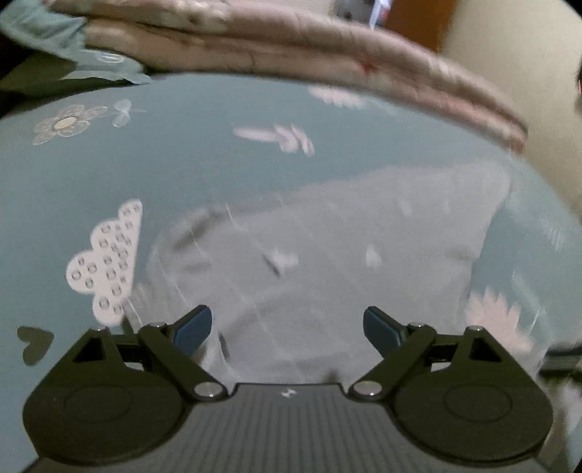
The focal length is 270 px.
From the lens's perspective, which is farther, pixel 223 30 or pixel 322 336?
pixel 223 30

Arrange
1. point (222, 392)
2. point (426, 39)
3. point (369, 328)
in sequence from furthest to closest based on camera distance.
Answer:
1. point (426, 39)
2. point (369, 328)
3. point (222, 392)

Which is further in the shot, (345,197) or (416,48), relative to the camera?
(416,48)

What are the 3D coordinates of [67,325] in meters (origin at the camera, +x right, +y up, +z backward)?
(-0.167, -0.060, -0.148)

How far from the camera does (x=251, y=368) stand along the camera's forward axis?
160 mm

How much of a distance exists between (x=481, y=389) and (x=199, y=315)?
0.117m

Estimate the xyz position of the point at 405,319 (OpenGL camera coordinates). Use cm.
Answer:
(10.1, -6.3, -21.2)

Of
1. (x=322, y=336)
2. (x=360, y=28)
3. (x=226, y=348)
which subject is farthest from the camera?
(x=360, y=28)

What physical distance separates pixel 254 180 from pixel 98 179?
18.7 centimetres

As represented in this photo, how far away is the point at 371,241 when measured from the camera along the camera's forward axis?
0.264m

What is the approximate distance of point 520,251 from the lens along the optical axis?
330 mm

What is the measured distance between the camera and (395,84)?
0.652 metres

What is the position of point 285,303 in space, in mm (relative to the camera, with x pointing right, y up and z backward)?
(-2, -43, -200)

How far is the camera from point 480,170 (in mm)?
490

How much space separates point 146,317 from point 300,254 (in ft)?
0.445

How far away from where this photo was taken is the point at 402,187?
34.6 cm

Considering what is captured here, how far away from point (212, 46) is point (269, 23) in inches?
5.87

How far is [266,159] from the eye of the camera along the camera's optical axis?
326mm

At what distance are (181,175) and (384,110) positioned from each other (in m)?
0.539

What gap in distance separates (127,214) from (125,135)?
0.174 meters

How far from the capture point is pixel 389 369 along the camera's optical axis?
0.066m

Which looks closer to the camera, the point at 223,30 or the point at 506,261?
the point at 506,261

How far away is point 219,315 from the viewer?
0.590 feet
